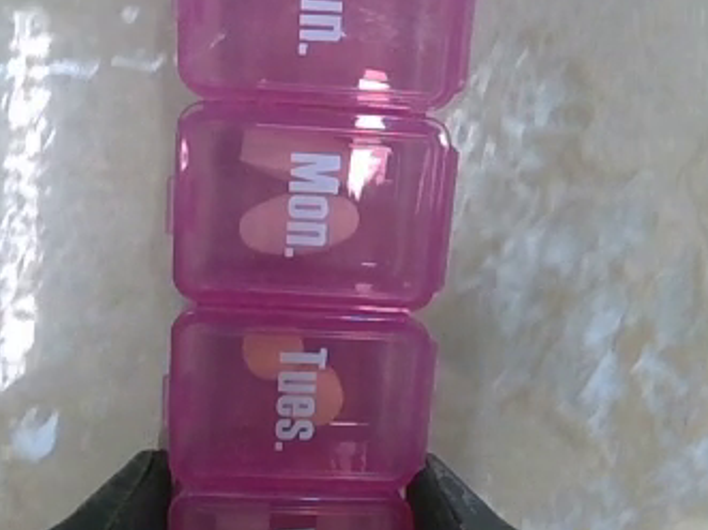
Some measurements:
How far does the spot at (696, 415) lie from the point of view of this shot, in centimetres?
16.0 centimeters
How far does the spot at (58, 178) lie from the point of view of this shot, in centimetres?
13.9 centimeters
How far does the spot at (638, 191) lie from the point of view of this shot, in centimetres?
15.0 centimeters
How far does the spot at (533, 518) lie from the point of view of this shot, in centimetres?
16.1 centimeters
